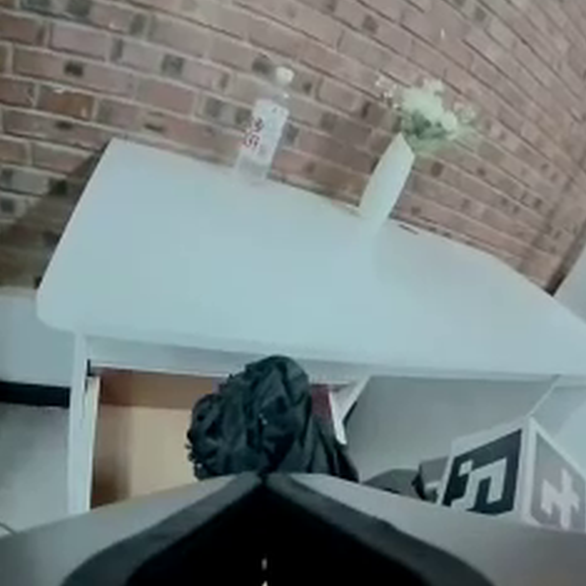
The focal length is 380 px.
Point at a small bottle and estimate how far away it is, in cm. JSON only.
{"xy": [260, 140], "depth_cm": 66.0}
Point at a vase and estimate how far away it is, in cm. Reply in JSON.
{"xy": [387, 180], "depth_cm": 75.6}
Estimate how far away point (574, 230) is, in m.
1.295
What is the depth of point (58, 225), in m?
0.763
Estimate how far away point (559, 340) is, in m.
0.617
